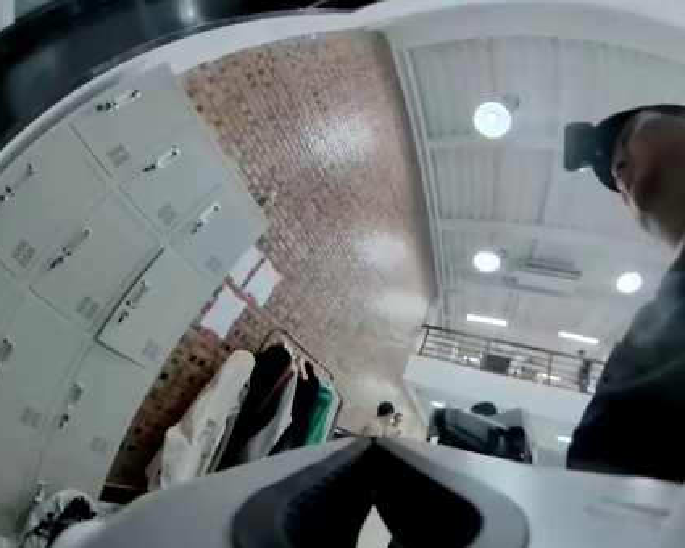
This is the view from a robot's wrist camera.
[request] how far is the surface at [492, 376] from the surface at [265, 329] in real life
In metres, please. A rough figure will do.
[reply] around 4.3m
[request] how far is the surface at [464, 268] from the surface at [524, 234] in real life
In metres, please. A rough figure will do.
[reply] around 1.7m
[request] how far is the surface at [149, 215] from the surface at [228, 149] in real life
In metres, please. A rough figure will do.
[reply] around 0.8m
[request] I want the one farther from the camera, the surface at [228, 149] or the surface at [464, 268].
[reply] the surface at [464, 268]
